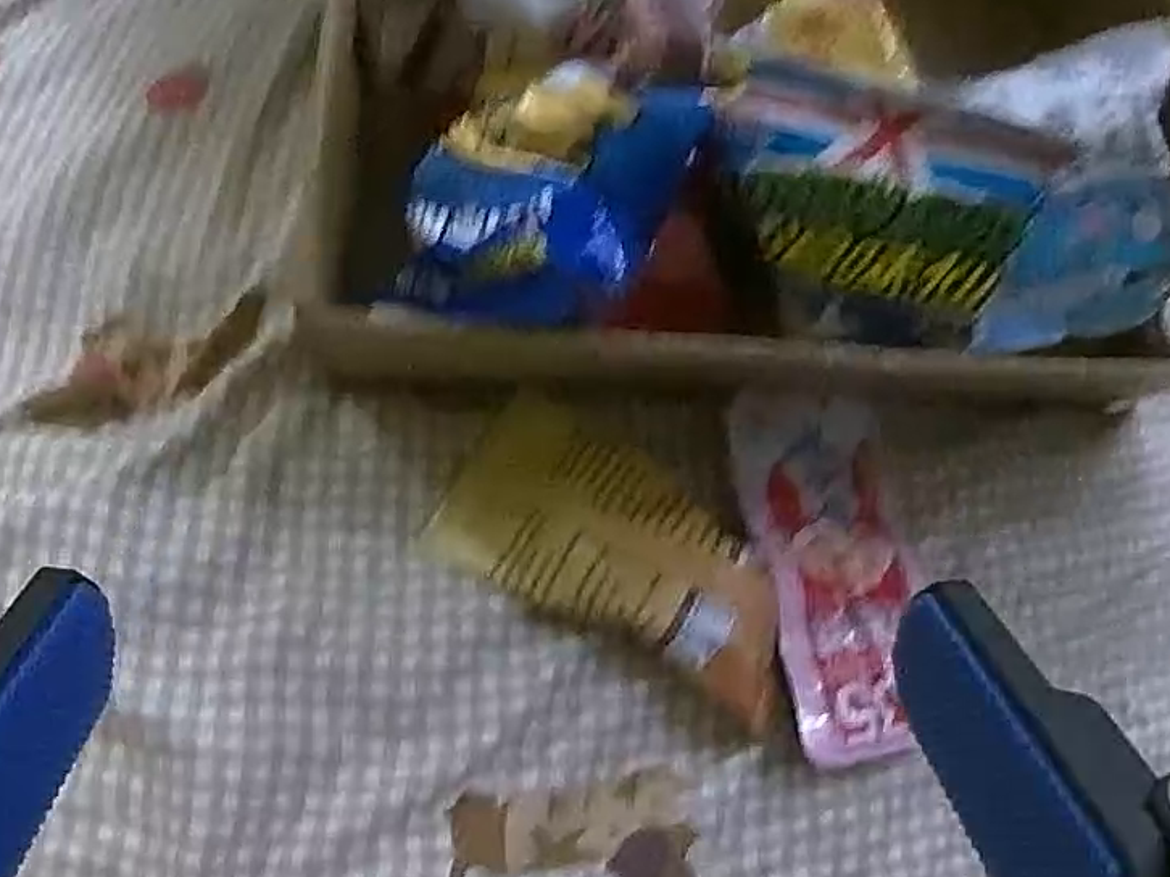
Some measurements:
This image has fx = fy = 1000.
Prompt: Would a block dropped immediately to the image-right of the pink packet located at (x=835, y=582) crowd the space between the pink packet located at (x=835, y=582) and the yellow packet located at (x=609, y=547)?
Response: No.

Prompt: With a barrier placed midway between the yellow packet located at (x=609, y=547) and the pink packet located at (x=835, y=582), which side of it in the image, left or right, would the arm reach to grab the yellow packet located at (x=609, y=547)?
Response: Left.

